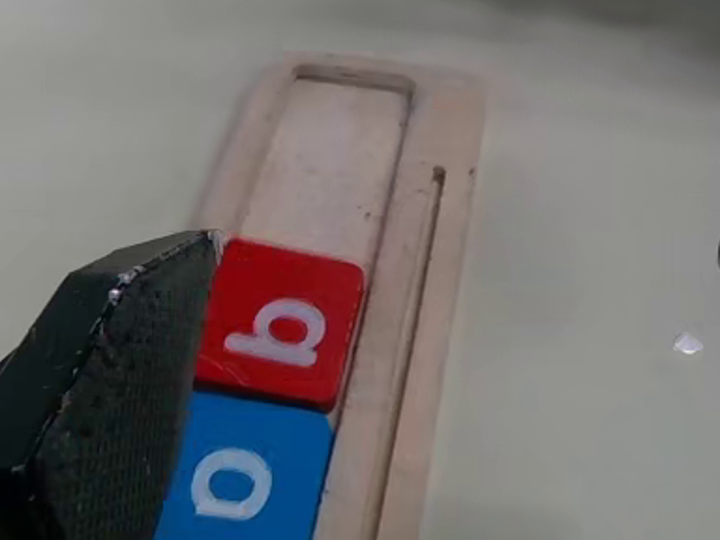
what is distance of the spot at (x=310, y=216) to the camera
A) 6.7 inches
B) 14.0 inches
A
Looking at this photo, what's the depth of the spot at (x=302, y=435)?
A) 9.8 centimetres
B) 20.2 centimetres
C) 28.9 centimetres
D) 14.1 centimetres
D
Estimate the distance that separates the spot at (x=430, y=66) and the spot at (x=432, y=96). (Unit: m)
0.012 metres
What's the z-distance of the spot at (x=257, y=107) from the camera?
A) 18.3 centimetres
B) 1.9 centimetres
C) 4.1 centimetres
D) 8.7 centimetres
A
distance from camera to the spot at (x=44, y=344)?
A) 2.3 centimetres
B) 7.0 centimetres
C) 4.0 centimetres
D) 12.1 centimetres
B
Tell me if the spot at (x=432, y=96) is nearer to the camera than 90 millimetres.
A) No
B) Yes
A
